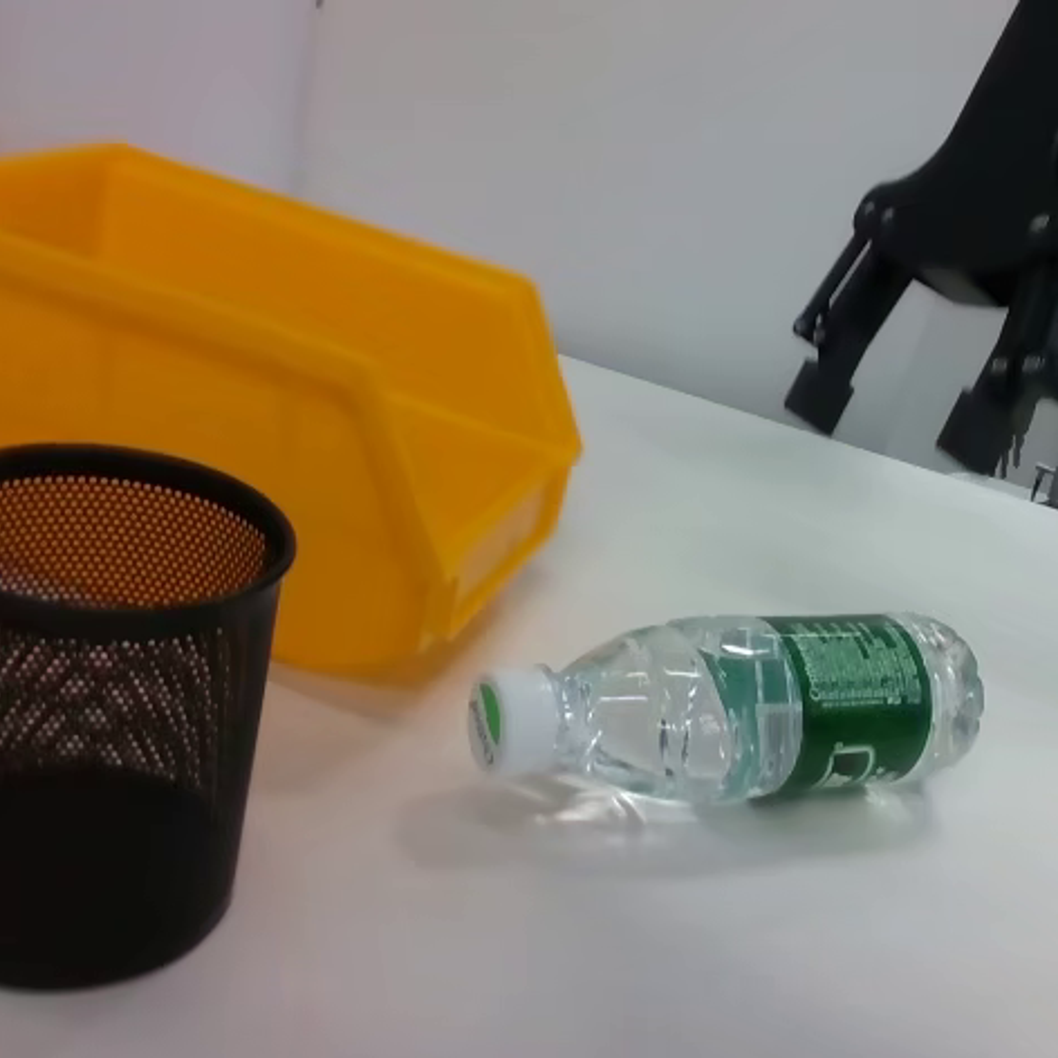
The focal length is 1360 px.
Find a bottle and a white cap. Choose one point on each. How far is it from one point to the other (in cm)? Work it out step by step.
Bottle: pixel (709, 707), depth ≈ 42.0 cm
White cap: pixel (514, 716), depth ≈ 39.7 cm
Gap in the image plane ≈ 5.7 cm
Depth gap = 42.0 − 39.7 = 2.3 cm
Distance = √(gap in the image plane² + depth gap²) = √(5.7² + 2.3²) = 6.1 cm
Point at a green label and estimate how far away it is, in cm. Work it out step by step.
Pixel: (859, 666)
Opposite edges: (846, 617), (859, 783)
Size in pixels = √((859 − 846)² + (783 − 617)²) = 167 px
Physical size ≈ 5.5 cm
Depth = focal length × physical size / size in pixels = 1360 × 5.5 / 167 = 44.8 cm
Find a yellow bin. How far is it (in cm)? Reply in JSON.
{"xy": [180, 312], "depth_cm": 40.9}
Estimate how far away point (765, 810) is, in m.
0.46
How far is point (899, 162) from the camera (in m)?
0.79
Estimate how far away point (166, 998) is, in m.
0.33
